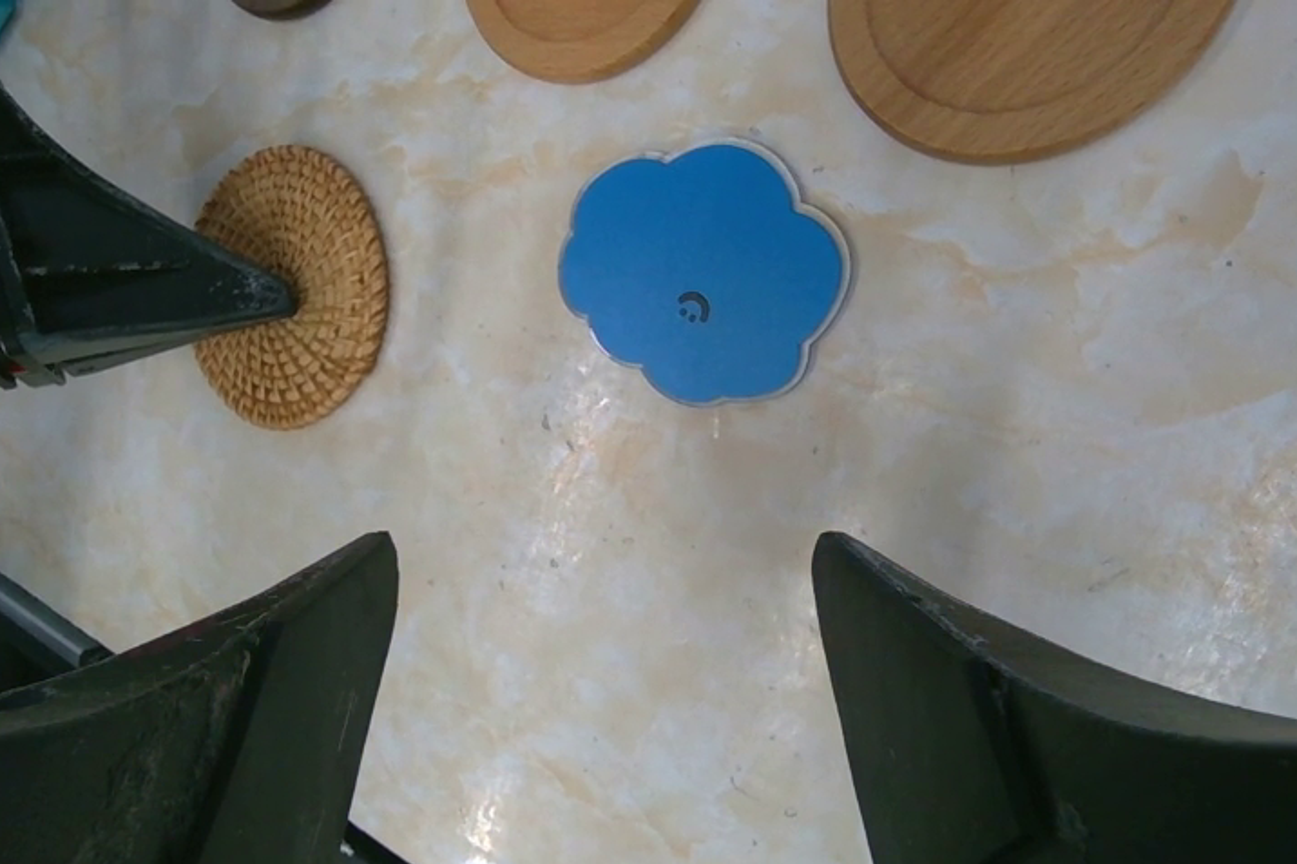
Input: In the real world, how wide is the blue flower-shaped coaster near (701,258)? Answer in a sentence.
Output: Measured across, the blue flower-shaped coaster near (701,258) comes to 3.4 inches.
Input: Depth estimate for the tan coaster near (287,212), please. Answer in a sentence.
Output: Measured from the camera, the tan coaster near (287,212) is 11.6 inches away.
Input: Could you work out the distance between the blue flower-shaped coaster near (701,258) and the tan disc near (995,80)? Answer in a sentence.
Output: The segment joining the blue flower-shaped coaster near (701,258) and the tan disc near (995,80) has a length of 3.4 inches.
